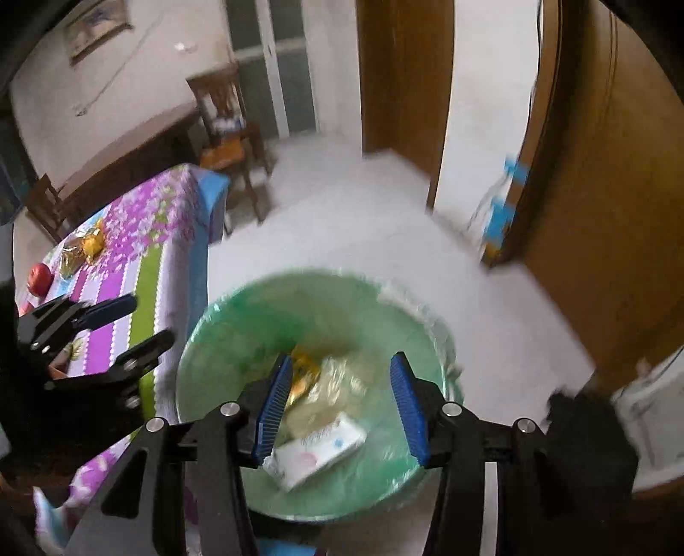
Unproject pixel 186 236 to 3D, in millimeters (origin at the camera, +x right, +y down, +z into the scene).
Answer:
(-254, -92, 370)

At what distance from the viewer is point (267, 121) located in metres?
1.996

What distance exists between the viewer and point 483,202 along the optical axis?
1038 millimetres

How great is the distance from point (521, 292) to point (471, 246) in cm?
35.7

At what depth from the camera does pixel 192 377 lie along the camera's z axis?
0.224 m

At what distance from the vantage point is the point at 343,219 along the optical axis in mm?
1461

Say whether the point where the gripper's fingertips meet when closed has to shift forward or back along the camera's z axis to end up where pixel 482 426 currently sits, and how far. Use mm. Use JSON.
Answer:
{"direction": "back", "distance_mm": 66}

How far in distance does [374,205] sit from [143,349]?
1.534 m

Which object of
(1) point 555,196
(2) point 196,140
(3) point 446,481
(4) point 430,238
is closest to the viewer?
(3) point 446,481

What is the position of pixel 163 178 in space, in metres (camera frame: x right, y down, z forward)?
(-0.435, -0.278, 0.489)

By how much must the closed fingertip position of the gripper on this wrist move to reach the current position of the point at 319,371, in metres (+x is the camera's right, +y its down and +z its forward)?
(-0.033, 0.077, 0.240)

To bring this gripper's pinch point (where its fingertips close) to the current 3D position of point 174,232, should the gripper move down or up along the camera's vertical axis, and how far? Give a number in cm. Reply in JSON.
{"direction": "up", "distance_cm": 12.9}

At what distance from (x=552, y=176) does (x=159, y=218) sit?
1343 millimetres

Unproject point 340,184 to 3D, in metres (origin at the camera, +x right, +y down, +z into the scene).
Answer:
(-0.004, -0.732, 1.685)

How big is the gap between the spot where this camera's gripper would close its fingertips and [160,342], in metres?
0.128

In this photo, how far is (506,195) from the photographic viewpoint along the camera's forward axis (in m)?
0.889

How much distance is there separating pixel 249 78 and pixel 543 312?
2.677 metres

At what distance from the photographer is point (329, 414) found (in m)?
0.332

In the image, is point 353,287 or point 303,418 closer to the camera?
point 353,287

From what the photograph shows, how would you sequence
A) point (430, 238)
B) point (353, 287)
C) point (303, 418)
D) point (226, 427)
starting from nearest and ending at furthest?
point (226, 427) < point (353, 287) < point (303, 418) < point (430, 238)

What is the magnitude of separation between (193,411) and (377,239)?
1.251m

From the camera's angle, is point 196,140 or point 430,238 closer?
point 430,238

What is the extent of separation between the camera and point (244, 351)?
0.305 metres

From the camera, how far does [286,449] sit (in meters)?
0.257

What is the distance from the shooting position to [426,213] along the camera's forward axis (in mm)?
1457

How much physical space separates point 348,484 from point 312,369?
19.1 centimetres

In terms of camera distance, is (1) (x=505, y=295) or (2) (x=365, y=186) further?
(2) (x=365, y=186)
